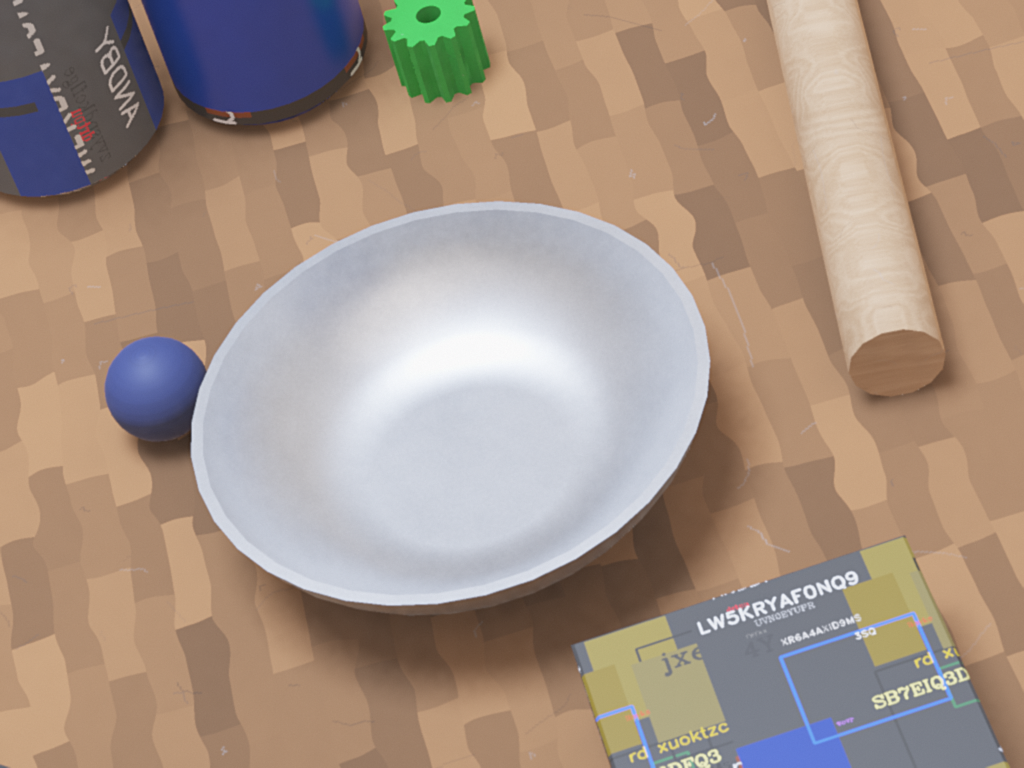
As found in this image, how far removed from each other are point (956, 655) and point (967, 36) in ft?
0.793

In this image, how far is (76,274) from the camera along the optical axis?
2.923 feet

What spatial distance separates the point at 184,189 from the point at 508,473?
0.162 m

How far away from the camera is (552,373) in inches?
32.37

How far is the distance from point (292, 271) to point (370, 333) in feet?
0.089

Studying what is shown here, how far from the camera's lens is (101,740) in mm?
777

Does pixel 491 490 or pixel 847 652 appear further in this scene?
pixel 491 490

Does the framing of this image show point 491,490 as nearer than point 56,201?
Yes

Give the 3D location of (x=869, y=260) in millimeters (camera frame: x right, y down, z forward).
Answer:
(92, -32, 796)

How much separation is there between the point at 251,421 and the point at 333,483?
0.027 m

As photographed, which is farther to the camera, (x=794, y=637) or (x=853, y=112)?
(x=853, y=112)

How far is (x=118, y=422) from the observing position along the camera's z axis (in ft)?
2.722

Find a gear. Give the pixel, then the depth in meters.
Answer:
(436, 47), 0.892 meters

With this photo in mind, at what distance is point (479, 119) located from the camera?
0.900 metres

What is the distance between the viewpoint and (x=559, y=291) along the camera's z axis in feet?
2.707

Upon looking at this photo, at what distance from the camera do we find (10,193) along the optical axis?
0.910 m

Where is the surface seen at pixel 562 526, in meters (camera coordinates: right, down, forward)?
(0.013, 0.036, 0.787)

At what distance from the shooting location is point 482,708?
75.9 cm
